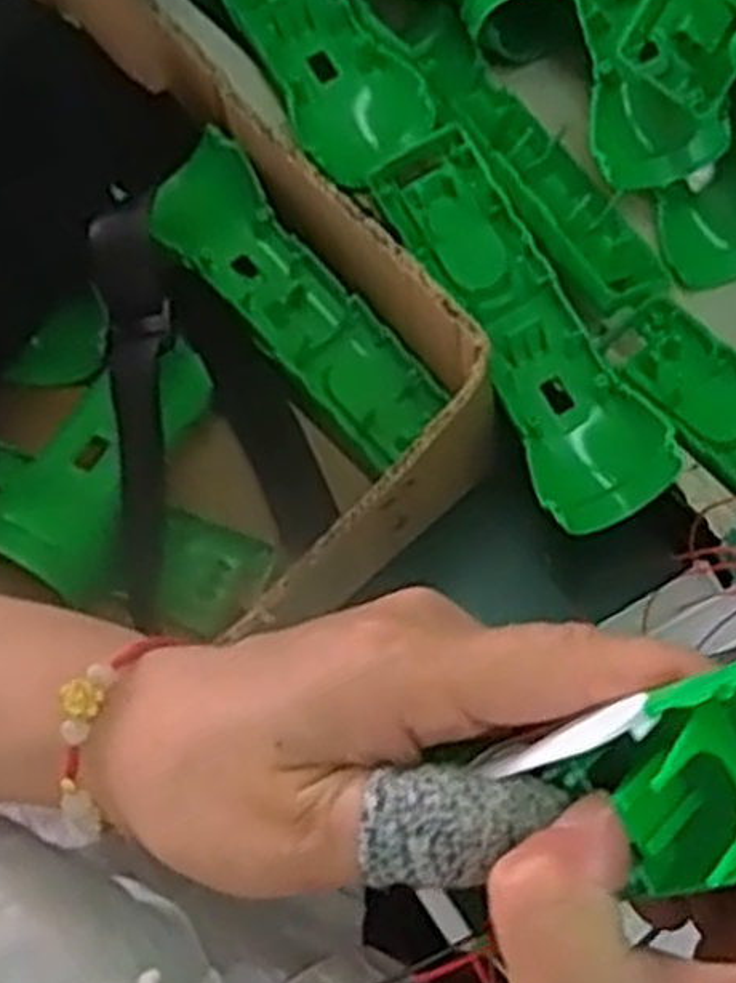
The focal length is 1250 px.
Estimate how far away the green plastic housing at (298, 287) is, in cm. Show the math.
Opposite edges: (177, 170), (415, 441)
True size ~ 14.0 cm
Size in the image = sqrt((415 - 177)**2 + (441 - 170)**2) = 361 px
Distance = focal length * true size / size in the image = 1250 * 14.0 / 361 = 48.5 cm
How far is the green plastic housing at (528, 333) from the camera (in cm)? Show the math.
Opposite edges: (397, 166), (638, 515)
True size ~ 16.0 cm
Size in the image = sqrt((638 - 397)**2 + (515 - 166)**2) = 424 px
Distance = focal length * true size / size in the image = 1250 * 16.0 / 424 = 47.2 cm
